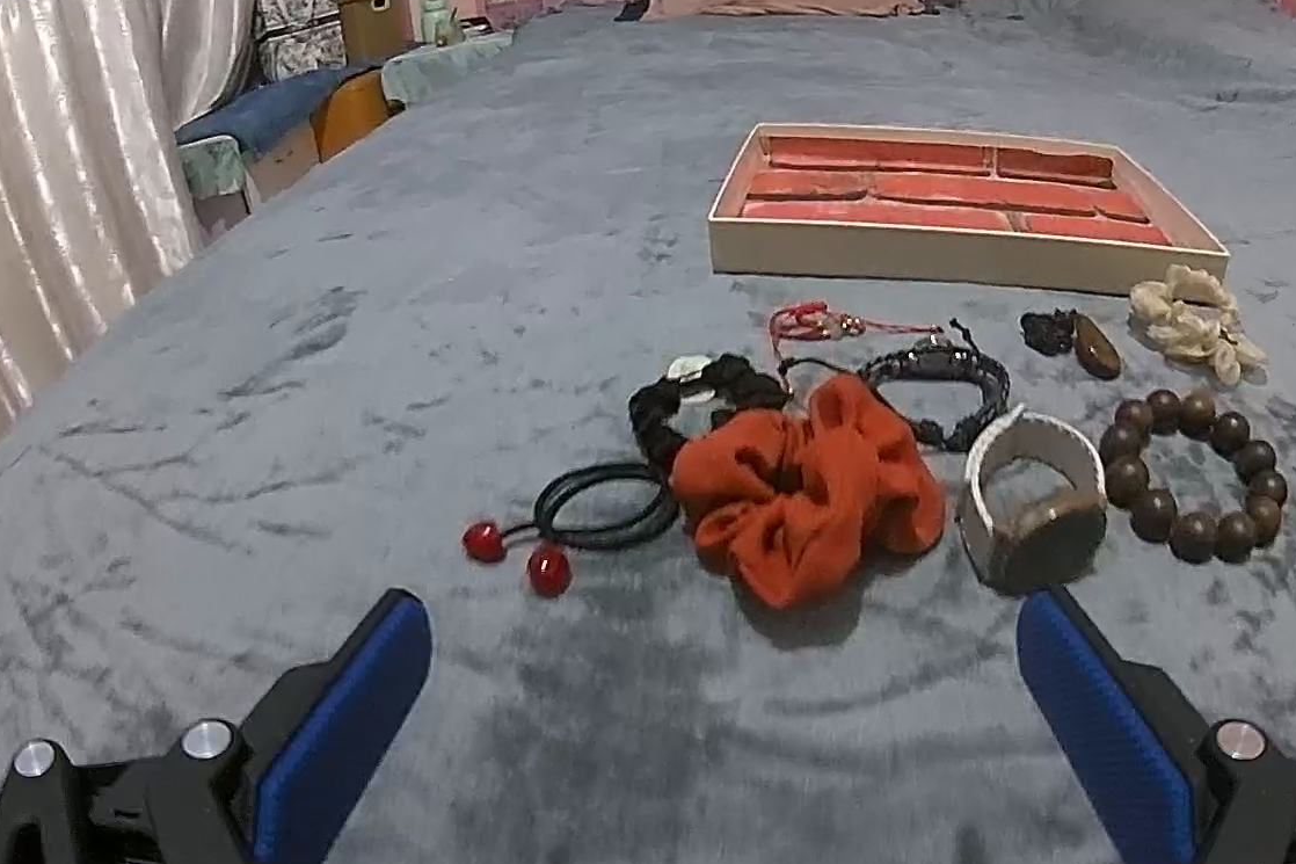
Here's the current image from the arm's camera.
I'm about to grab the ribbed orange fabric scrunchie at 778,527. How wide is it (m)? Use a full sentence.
The ribbed orange fabric scrunchie at 778,527 measures 0.088 meters across.

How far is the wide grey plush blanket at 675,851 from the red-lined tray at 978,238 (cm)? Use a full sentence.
The estimated distance from the red-lined tray at 978,238 to the wide grey plush blanket at 675,851 is 34.8 centimeters.

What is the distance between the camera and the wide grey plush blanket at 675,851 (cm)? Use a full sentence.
From where the picture was taken, the wide grey plush blanket at 675,851 is about 15.9 centimeters away.

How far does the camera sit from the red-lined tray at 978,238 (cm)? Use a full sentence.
In this image, the depth of the red-lined tray at 978,238 is roughly 38.9 centimeters.

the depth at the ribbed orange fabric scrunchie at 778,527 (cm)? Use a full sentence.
From the lens, the ribbed orange fabric scrunchie at 778,527 is about 22.4 centimeters away.

